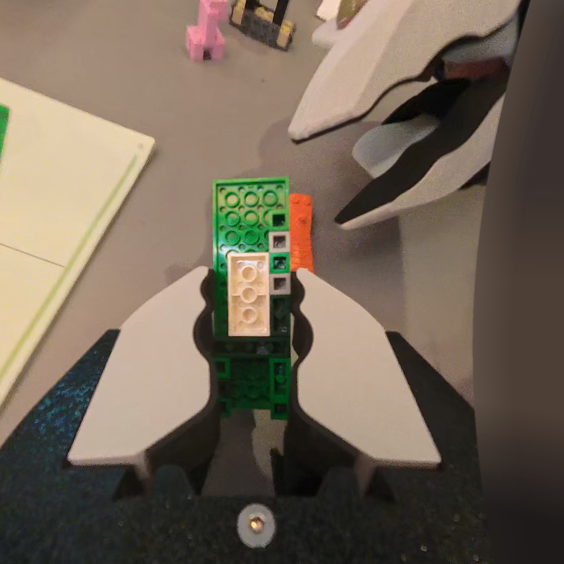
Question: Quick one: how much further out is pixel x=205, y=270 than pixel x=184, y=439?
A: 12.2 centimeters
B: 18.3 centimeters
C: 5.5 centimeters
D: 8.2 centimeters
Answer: C

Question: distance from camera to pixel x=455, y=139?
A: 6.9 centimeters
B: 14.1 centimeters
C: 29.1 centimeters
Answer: B

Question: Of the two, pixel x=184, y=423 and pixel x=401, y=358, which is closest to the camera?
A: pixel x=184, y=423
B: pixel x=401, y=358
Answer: A

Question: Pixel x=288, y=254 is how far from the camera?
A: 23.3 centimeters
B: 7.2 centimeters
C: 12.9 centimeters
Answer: C

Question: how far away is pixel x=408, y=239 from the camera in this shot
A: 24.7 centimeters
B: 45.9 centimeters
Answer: A

